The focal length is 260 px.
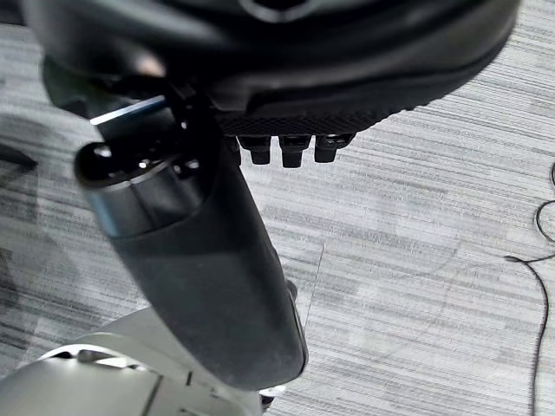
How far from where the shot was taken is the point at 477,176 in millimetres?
620

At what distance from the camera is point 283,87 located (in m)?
0.060

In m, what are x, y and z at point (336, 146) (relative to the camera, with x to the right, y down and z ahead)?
(0.029, -0.033, 0.125)

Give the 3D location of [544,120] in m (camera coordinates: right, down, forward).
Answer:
(0.656, -0.236, 0.625)

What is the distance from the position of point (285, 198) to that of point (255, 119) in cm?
55.9

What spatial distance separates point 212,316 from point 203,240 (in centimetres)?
2.9

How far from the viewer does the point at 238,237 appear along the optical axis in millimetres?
71

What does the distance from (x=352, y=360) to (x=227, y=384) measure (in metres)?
0.596

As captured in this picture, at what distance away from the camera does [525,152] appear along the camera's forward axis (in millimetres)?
619

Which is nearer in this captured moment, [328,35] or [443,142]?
[328,35]

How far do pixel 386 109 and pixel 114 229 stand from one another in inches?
2.93

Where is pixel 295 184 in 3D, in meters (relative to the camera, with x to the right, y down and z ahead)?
(0.047, -0.079, 0.634)

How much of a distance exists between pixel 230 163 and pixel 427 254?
0.663 meters

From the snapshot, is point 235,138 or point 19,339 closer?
point 235,138

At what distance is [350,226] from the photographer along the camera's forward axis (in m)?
0.622

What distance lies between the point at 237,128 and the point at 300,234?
0.553 m

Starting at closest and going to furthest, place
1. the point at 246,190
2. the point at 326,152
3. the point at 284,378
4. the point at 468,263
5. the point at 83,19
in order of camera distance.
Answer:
the point at 83,19
the point at 246,190
the point at 284,378
the point at 326,152
the point at 468,263

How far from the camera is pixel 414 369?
0.597 meters

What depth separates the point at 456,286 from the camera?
0.600 m

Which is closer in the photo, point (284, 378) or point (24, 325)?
point (284, 378)

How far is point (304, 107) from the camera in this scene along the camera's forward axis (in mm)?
67

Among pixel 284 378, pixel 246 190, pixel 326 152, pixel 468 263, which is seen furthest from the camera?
pixel 468 263

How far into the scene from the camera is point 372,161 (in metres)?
0.632
